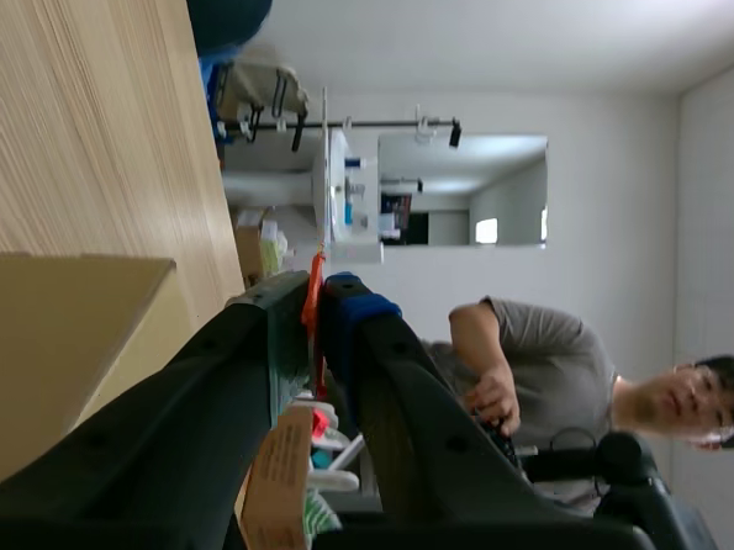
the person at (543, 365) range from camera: 0.989 m
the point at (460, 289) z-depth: 2.585 m
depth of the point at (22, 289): 0.170 m
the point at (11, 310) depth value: 0.161 m
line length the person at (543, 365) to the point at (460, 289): 1.606 m
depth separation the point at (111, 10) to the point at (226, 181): 1.965 m
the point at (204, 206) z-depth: 0.500 m
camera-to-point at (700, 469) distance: 2.328 m
